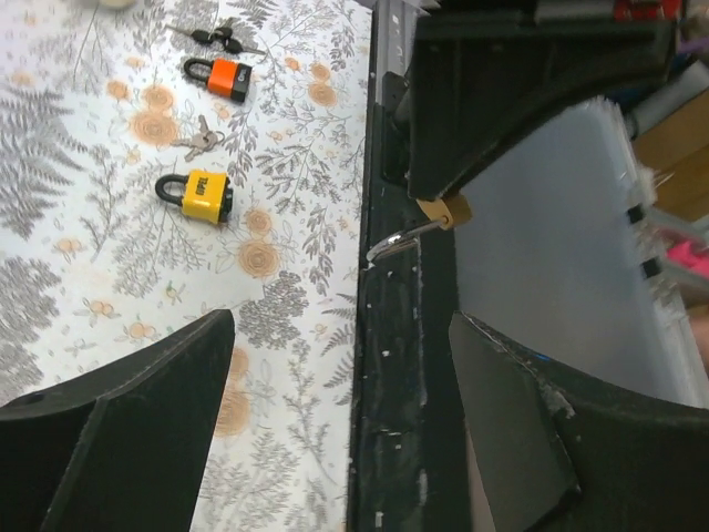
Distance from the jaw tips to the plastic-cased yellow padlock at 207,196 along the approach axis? 226 millimeters
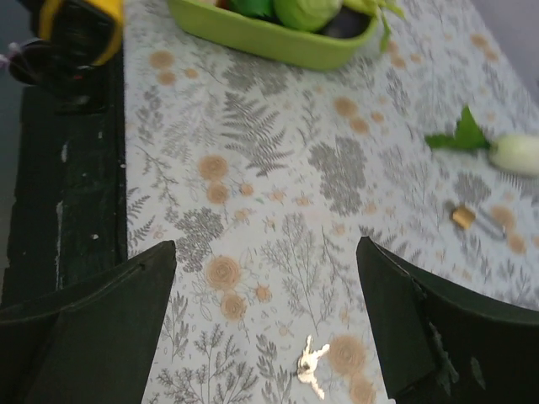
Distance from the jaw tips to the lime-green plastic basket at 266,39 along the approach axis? 432 millimeters
